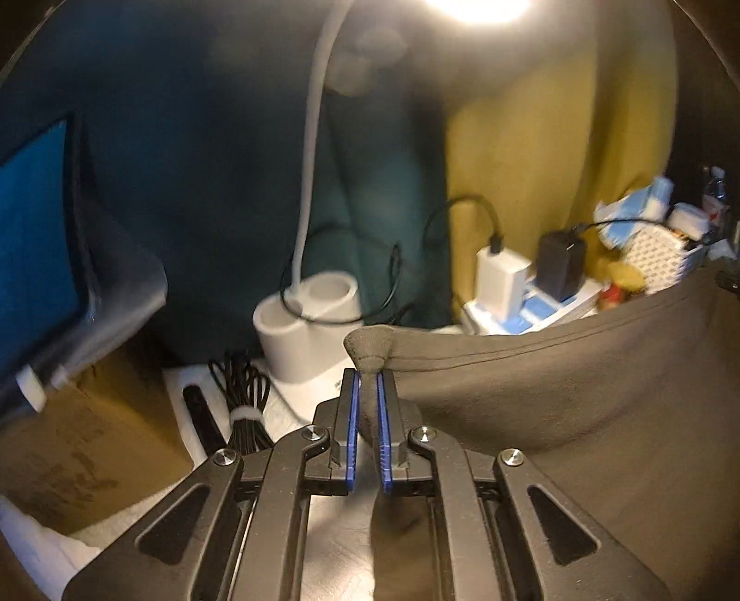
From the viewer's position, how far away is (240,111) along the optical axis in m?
0.130

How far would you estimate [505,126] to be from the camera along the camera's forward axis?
173 mm

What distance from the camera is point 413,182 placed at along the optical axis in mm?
207

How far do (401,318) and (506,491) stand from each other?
24.0cm

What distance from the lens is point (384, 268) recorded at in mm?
251

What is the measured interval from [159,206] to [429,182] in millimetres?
204

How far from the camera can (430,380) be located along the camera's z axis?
12.9 centimetres

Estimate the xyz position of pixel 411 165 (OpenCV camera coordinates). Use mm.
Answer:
(34, -107, 197)

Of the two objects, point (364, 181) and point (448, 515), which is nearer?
point (448, 515)

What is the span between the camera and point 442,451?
6.8 centimetres

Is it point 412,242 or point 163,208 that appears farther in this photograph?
point 412,242

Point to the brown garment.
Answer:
(555, 383)

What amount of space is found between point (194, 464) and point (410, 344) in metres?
0.199

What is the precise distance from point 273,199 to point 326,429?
154mm

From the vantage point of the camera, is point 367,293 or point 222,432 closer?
point 222,432

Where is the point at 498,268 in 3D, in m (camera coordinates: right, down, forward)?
(0.112, -0.032, 0.224)

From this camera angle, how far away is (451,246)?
24.5cm

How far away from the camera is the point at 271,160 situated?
0.157 metres
